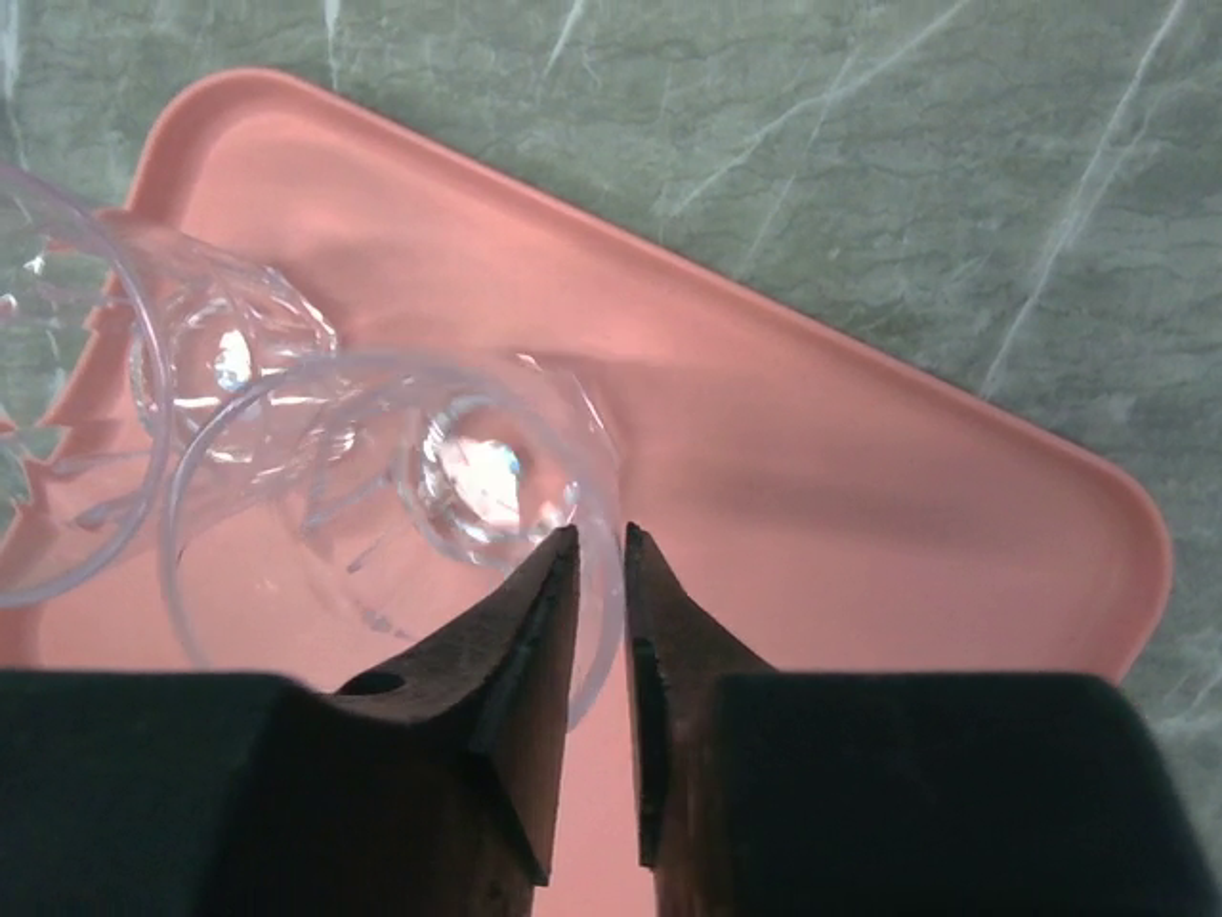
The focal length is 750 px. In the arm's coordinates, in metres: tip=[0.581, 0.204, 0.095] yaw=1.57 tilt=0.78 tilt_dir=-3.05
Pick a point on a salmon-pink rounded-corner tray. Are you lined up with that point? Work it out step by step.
Salmon-pink rounded-corner tray: at (867, 520)
Where the gripper would land, going straight down: (632, 494)
Offset right in the image: about 0.067 m
Offset up in the image: about -0.007 m
Image right, in the arm's axes = (cos(yaw), sin(yaw)) = (cos(1.57), sin(1.57)) = (0.001, 1.000)
Image up, in the arm's axes = (-sin(yaw), cos(yaw)) = (-1.000, 0.001)
Move = offset right * image right + offset up * image up = 0.067 * (0.001, 1.000) + (-0.007) * (-1.000, 0.001) = (0.007, 0.067) m
Target = tip + move = (0.581, 0.204) + (0.007, 0.067) = (0.588, 0.271) m
Distance to move = sqrt(0.007^2 + 0.067^2) = 0.067 m
Lined up (within 0.02 m)? 0.067 >= 0.02, so no
